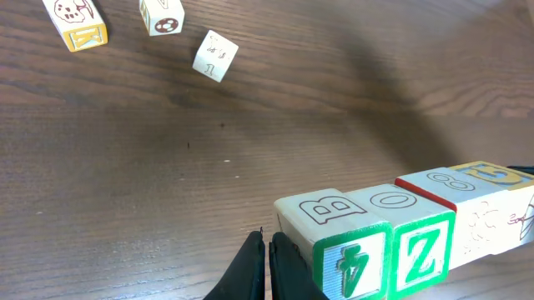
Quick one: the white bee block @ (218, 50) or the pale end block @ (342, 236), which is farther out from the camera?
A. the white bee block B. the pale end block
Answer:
A
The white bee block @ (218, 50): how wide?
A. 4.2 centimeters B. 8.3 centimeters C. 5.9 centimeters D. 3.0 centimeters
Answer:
D
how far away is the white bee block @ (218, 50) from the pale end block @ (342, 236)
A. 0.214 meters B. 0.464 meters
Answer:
A
